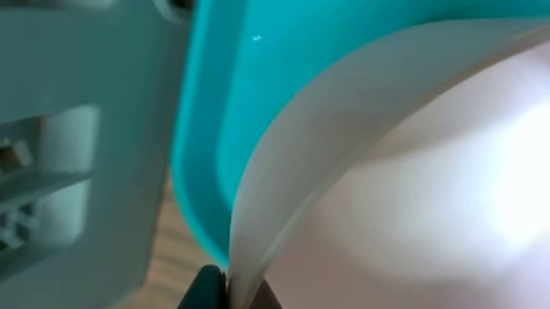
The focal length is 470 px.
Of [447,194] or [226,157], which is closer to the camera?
[447,194]

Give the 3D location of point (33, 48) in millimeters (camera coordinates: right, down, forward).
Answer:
(-72, -31, 130)

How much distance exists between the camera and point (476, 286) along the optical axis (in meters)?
0.151

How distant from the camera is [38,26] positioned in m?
0.128

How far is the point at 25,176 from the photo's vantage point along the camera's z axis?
0.504 ft

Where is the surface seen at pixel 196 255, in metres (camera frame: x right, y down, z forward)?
(-0.040, 0.050, 0.234)

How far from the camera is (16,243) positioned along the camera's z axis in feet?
0.534

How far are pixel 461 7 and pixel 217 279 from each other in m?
0.125

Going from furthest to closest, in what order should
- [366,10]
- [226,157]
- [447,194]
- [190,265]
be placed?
[190,265]
[226,157]
[366,10]
[447,194]

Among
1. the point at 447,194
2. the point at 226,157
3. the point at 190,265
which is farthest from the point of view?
the point at 190,265

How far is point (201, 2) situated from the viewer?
177 mm

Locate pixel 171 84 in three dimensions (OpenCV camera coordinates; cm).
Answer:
(-4.5, -3.0, 19.7)

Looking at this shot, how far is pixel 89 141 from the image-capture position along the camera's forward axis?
0.550 feet

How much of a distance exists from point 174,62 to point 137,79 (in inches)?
0.85

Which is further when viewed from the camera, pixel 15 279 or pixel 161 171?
pixel 161 171

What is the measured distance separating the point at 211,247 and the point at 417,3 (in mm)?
128

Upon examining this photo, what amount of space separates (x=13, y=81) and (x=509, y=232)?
0.155 metres

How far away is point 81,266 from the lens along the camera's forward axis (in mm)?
195

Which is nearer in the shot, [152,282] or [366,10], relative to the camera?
[366,10]

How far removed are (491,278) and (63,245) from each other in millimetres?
152

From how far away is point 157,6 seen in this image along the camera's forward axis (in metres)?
0.170

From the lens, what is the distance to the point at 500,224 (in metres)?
0.150

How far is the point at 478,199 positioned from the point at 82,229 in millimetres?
144
